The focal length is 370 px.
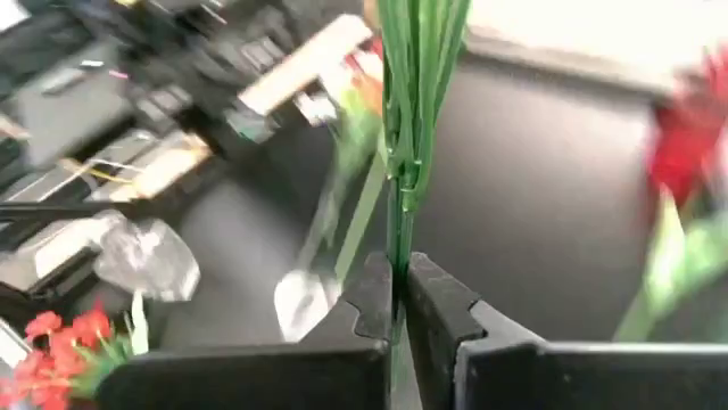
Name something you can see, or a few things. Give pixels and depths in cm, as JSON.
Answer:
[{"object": "thin green stems", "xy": [400, 171], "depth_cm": 9.8}]

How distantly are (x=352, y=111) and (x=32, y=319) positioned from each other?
528mm

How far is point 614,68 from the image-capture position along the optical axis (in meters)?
0.477

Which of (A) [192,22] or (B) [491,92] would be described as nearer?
(A) [192,22]

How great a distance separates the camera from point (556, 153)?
1.420 ft

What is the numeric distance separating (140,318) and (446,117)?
474mm

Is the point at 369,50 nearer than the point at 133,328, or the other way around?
the point at 133,328

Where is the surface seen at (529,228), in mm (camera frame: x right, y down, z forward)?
(164, 25, 381)

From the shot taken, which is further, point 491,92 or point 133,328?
point 491,92

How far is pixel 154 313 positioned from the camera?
46.2 centimetres

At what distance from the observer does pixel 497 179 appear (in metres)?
0.435

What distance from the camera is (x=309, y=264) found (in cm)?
43.8

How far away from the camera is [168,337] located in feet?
1.418

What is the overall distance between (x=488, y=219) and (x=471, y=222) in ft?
0.061

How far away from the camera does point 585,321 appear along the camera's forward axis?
0.309m

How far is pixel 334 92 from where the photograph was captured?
609 millimetres

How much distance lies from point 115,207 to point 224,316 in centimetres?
24.6

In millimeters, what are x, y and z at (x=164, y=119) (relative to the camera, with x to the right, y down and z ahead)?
(-210, -87, 372)
